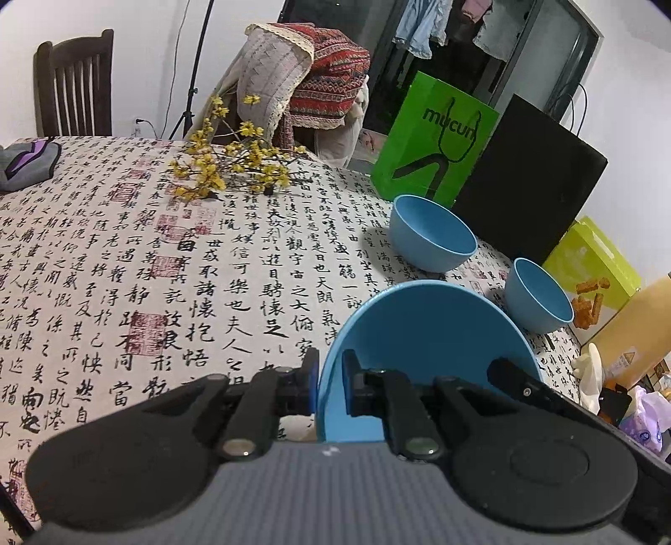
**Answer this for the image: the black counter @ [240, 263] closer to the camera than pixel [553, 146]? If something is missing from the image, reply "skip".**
skip

